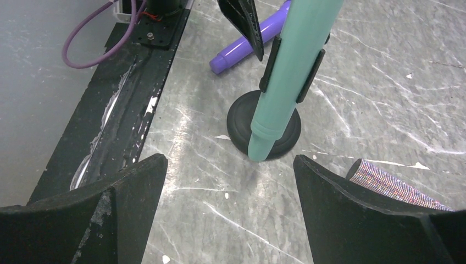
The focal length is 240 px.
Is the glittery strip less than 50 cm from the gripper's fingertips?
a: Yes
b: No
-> a
